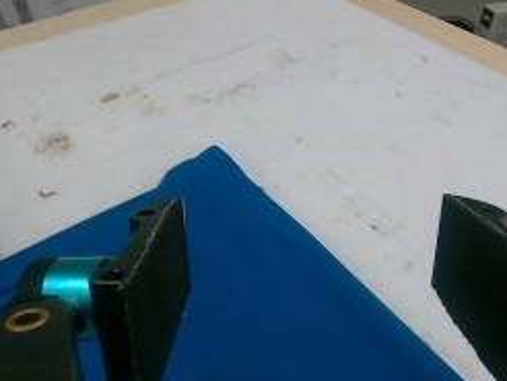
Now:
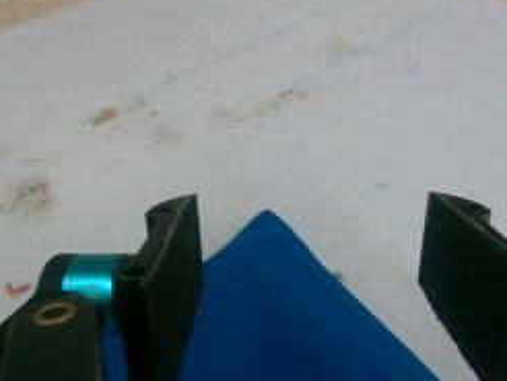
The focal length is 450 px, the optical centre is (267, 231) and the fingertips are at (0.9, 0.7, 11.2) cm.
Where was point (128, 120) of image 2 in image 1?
[127, 100]
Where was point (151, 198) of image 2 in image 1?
[141, 145]
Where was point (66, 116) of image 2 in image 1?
[82, 96]
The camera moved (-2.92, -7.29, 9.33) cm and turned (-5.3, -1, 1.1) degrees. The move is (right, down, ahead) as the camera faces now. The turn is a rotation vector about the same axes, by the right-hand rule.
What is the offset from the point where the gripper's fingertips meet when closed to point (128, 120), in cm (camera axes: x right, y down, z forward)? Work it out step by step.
In image 1: (127, 100)
Lens distortion: small
Corrected for the turn = (127, 100) rotated by (5.3, 1, -1.1) degrees = (128, 57)
Parallax in y = 57 − 120 = -63 px
Pixels from centre = 57 − 231 = -174 px
Depth = (focal length × move down − pixels from centre × move ahead) / parallax = (450 × (-7.29) − (-174) × 9.33) / (-63) = (-3280.5 − (-1623.42)) / (-63) = -1657.08 / (-63) = 26.3 cm
Right of the camera = (x − centre x) × depth / focal length = (128 − 267) × 26.3 / 450 = -8.1 cm
Down from the camera = (y − centre y) × depth / focal length = (120 − 231) × 26.3 / 450 = -6.5 cm
From the fingertips = (right, down, depth) − fingertips = (-8.1, -6.5, 26.3) − (0.9, 0.7, 11.2) = (-9.0, -7.2, 15.1) cm
Between the fingers? no
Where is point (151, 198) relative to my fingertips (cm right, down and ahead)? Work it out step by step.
In image 1: (141, 145)
Lens distortion: small
Corrected for the turn = (141, 145) rotated by (5.3, 1, -1.1) degrees = (145, 104)
Parallax in y = 104 − 198 = -94 px
Pixels from centre = 104 − 231 = -127 px
Depth = (focal length × move down − pixels from centre × move ahead) / parallax = (450 × (-7.29) − (-127) × 9.33) / (-94) = (-3280.5 − (-1184.91)) / (-94) = -2095.59 / (-94) = 22.3 cm
Right of the camera = (x − centre x) × depth / focal length = (151 − 267) × 22.3 / 450 = -5.7 cm
Down from the camera = (y − centre y) × depth / focal length = (198 − 231) × 22.3 / 450 = -1.6 cm
From the fingertips = (right, down, depth) − fingertips = (-5.7, -1.6, 22.3) − (0.9, 0.7, 11.2) = (-6.6, -2.3, 11.1) cm
Between the fingers? no
